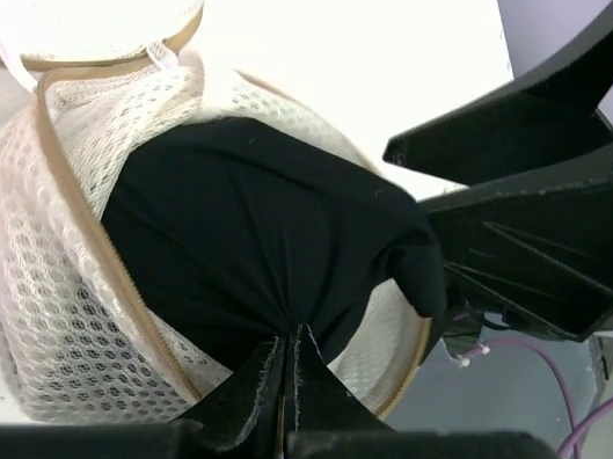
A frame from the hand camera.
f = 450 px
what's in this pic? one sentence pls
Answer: A black gripper is at an open white mesh bag with tan zipper trim and dark fabric inside, with a purple cable off to the right.
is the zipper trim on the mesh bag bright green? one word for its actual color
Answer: Tan
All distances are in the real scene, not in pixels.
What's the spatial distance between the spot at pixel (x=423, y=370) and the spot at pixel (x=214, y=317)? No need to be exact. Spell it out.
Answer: Thirty-six centimetres.
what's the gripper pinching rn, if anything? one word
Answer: Fabric
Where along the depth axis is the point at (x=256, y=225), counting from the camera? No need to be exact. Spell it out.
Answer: Fourteen centimetres.
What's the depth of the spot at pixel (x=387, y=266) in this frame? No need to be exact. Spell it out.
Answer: Sixteen centimetres.
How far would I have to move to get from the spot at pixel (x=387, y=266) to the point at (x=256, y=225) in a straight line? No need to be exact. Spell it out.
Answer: Five centimetres.
